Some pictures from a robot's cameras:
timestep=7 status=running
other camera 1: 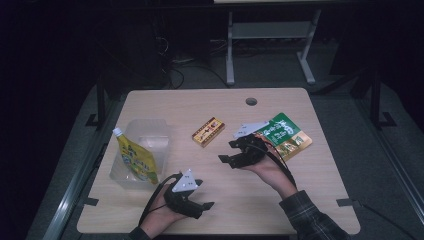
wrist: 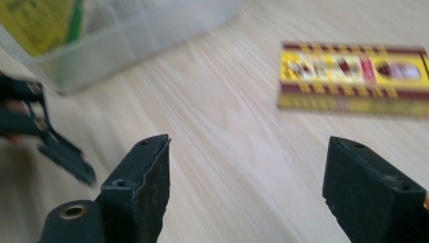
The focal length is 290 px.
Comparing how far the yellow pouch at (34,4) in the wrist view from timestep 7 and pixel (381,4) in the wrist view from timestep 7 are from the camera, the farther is pixel (381,4) in the wrist view from timestep 7.
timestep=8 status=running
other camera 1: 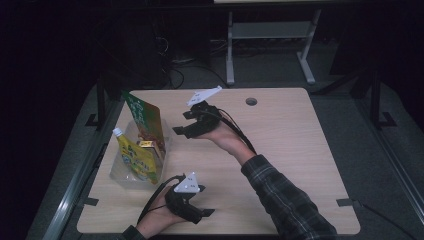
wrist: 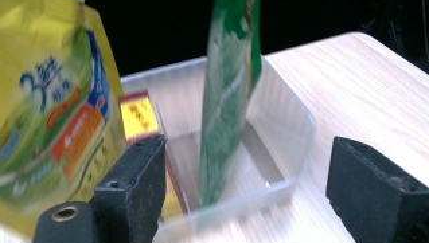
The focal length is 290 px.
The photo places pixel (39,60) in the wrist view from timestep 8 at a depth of 16.9 centimeters.
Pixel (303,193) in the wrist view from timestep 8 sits 29.1 centimeters from the camera.
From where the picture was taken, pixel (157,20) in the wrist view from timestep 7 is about 26.9 centimeters away.
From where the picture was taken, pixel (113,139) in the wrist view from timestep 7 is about 24.9 centimeters away.
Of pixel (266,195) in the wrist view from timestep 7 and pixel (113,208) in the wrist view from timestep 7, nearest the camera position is pixel (113,208) in the wrist view from timestep 7.
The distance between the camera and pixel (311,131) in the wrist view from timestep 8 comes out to 24.1 centimeters.
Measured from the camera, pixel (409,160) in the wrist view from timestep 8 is 30.9 centimeters away.
